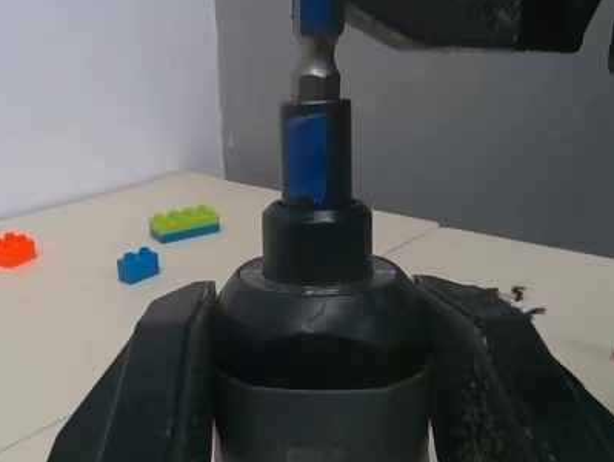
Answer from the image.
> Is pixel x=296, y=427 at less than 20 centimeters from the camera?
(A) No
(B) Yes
B
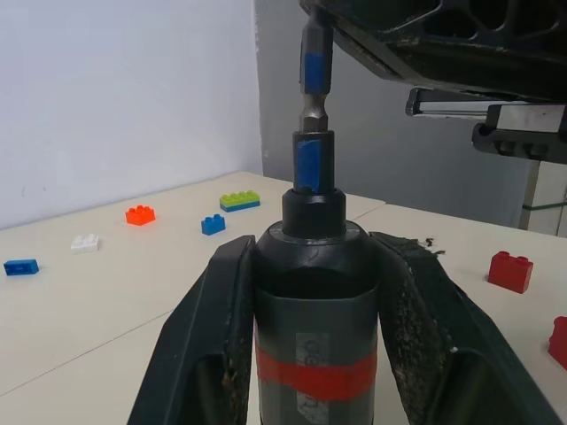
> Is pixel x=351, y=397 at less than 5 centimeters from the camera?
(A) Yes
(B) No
B
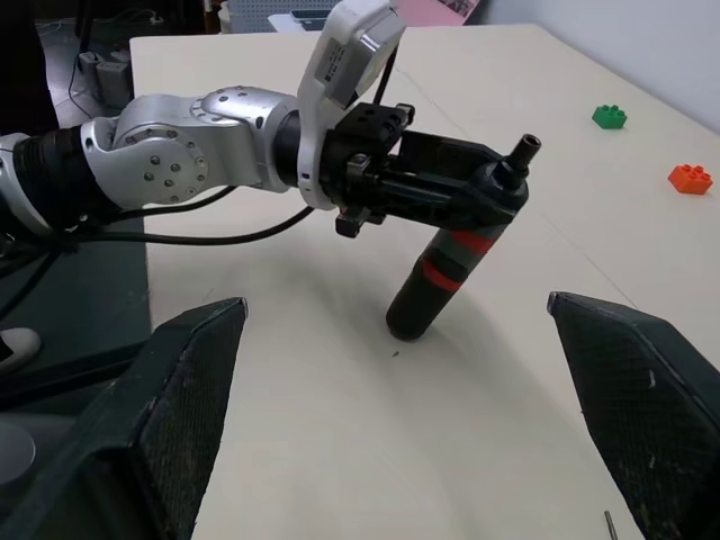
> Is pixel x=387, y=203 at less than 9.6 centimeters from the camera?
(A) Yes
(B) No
B
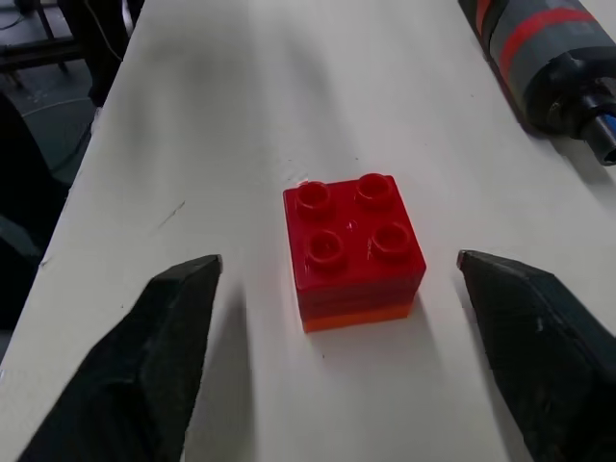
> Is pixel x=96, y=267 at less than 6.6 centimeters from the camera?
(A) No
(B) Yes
A
